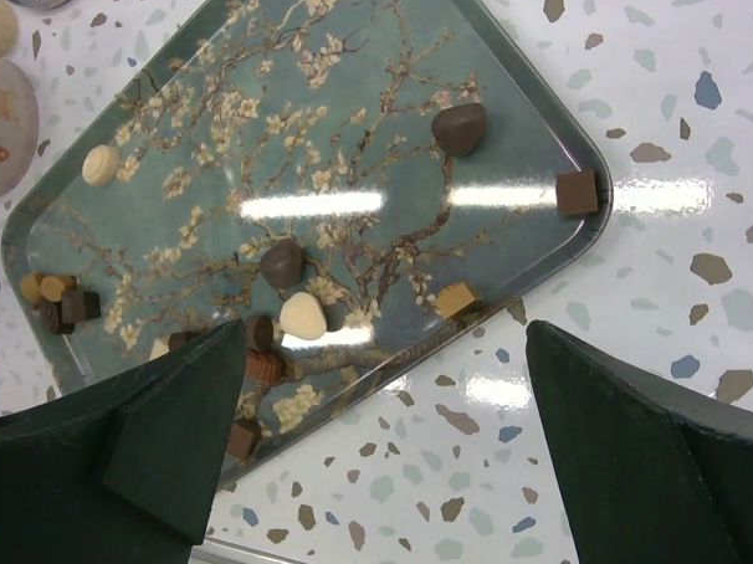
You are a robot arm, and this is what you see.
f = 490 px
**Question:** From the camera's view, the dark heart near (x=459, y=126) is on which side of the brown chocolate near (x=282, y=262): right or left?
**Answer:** right

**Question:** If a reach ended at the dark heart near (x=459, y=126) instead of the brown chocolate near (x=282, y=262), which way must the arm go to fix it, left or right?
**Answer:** left

